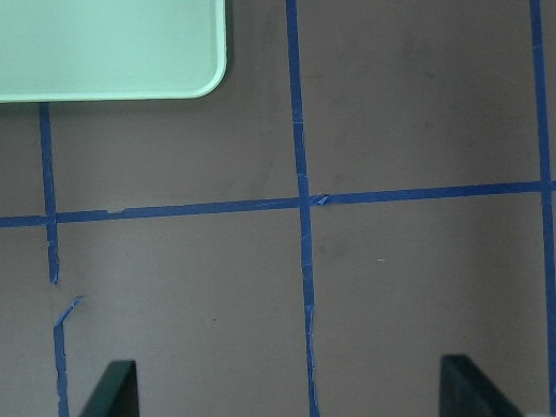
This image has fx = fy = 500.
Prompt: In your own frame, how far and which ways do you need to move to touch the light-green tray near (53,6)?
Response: Left by 0.201 m; up by 0.199 m; forward by 0.332 m

